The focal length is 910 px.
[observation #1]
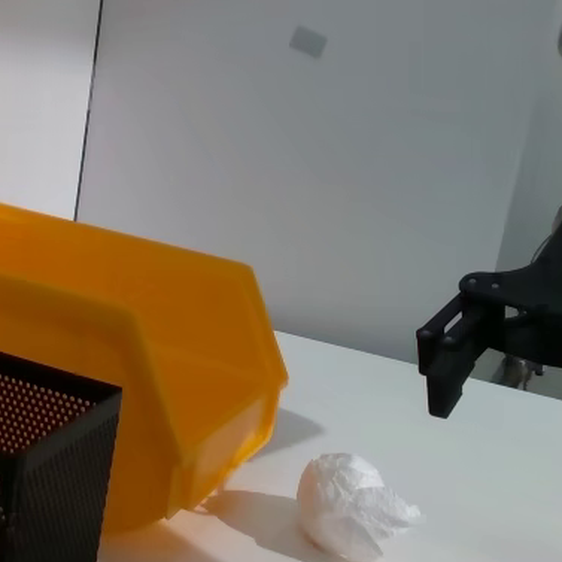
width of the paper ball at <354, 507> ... 52 millimeters.
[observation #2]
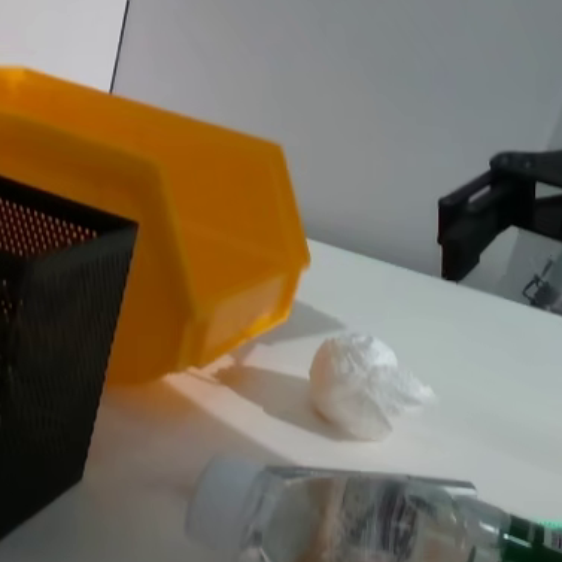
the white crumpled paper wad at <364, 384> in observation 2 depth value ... 434 millimeters.
